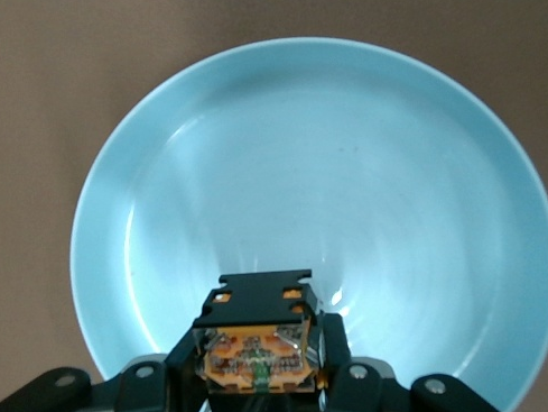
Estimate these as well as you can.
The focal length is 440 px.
Seen from the camera, the orange switch located at <261, 347> lies at a depth of 11.9 centimetres.
The depth at pixel <270, 172> is 17.0 centimetres.
Between pixel <61, 240> and pixel <532, 46>, the one lying at greater depth is pixel <61, 240>.
From the plate located at <315, 159> to the orange switch located at <261, 347> it is 7.6 centimetres.
The plate located at <315, 159> has a depth from the camera of 16.7 centimetres.
Between pixel <537, 246> and pixel <113, 72>, the one closer to the camera is pixel <537, 246>.
The vector from pixel <532, 46> to pixel <391, 213> has a length of 8.2 centimetres.
Pixel <391, 213> appears at a camera distance of 16.9 centimetres.
